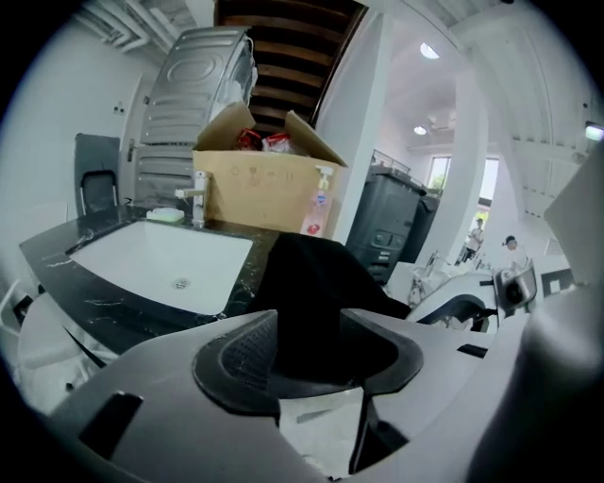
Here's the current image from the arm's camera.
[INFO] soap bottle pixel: x=319, y=204
